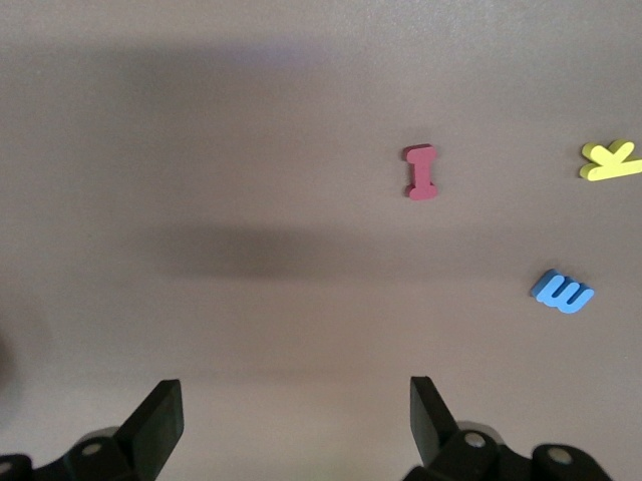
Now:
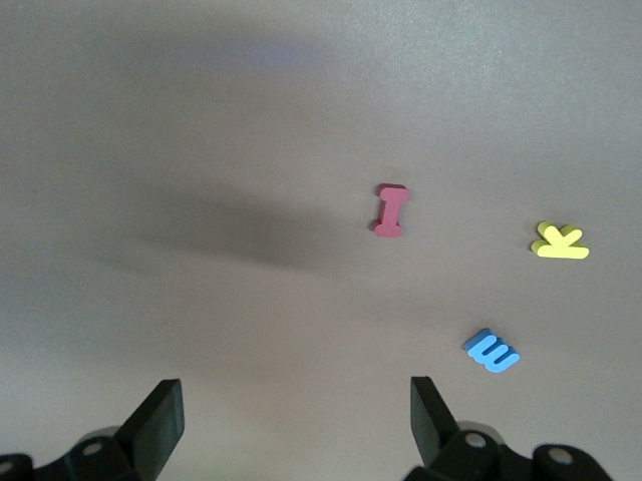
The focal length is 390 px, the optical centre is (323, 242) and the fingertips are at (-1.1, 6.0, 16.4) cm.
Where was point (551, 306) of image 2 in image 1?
[617, 231]
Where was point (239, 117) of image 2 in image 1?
[251, 118]
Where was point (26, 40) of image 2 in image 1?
[50, 100]
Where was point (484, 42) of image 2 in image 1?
out of view
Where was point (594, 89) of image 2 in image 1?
out of view
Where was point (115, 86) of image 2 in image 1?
[135, 120]
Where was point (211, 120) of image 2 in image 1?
[226, 128]
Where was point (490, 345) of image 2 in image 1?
[558, 285]
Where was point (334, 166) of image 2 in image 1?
[355, 142]
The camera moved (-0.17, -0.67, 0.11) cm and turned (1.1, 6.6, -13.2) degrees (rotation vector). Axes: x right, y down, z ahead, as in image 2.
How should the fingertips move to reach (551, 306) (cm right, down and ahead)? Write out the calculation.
Same point in image 1: (617, 231)
Lens distortion: small
Without the rotation = (617, 231) rotated by (-1.1, -6.6, 13.2) degrees = (547, 297)
Disparity in y = 297 - 306 = -9 px, too small to triangulate
Depth ≈ 27.0 cm
Right of the camera ≈ 16.0 cm
Down from the camera ≈ 4.5 cm
Offset = (right, down, depth) - fingertips = (16.0, 4.5, 27.0) - (-1.1, 6.0, 16.4) = (17.1, -1.5, 10.6) cm
Would closing now pinch that exact spot? no
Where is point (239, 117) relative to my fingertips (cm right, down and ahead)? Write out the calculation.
Same point in image 1: (251, 118)
Lens distortion: small
Without the rotation = (251, 118) rotated by (-1.1, -6.6, 13.2) degrees = (235, 105)
Disparity in y = 105 - 117 = -12 px
Pixels from centre = 105 - 242 = -137 px
Depth = (focal length × move down - pixels from centre × move ahead) / disparity = (390 × (-0.67) - (-137) × 0.11) / (-12) = (-261.3 - (-15.07)) / (-12) = -246.23 / (-12) = 20.5 cm
Right of the camera = (x - centre x) × depth / focal length = (239 - 323) × 20.5 / 390 = -4.4 cm
Down from the camera = (y - centre y) × depth / focal length = (117 - 242) × 20.5 / 390 = -6.6 cm
Offset = (right, down, depth) - fingertips = (-4.4, -6.6, 20.5) - (-1.1, 6.0, 16.4) = (-3.3, -12.6, 4.1) cm
Would closing now pinch that exact spot? no
